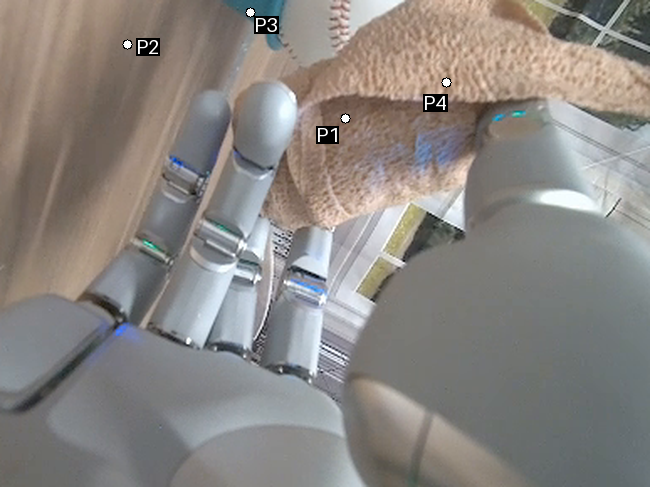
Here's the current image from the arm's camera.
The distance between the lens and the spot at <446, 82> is 0.11 metres.
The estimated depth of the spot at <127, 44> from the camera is 0.16 metres.
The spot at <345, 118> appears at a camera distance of 0.12 metres.
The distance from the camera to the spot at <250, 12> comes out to 0.20 metres.
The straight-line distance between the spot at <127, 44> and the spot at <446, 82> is 0.14 metres.
